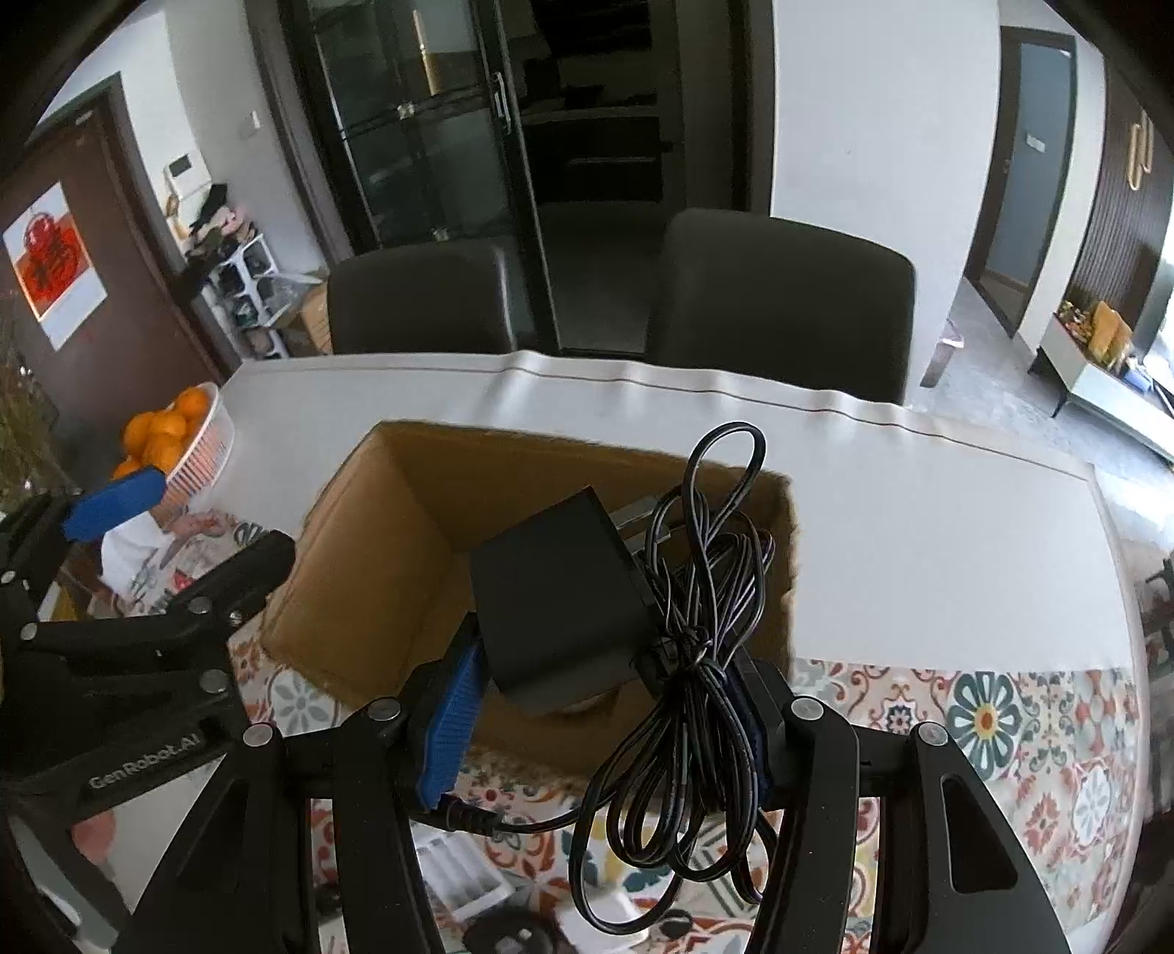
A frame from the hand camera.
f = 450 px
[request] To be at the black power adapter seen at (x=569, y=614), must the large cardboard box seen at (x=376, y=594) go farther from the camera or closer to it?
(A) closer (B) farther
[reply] A
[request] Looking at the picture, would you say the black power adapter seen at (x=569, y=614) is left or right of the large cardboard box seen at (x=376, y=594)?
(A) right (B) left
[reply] A
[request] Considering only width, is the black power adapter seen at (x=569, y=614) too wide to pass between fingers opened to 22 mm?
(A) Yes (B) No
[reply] A
